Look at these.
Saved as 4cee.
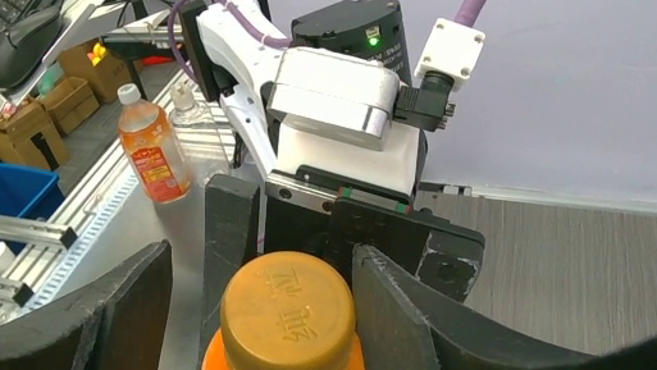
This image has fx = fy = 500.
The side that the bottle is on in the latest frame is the left.
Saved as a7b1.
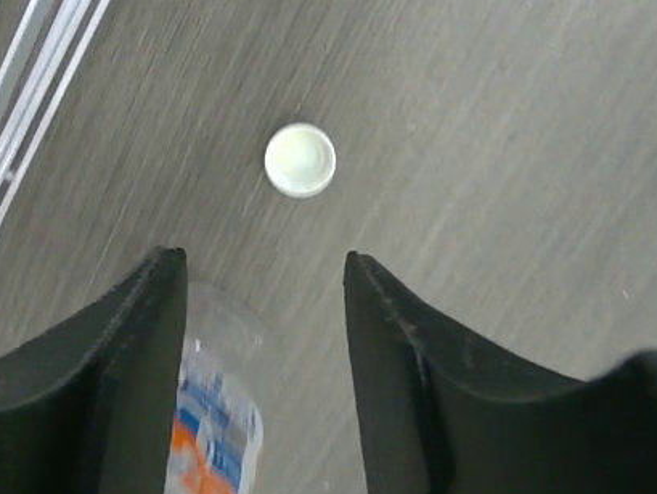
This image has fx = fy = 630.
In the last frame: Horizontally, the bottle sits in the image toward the left.
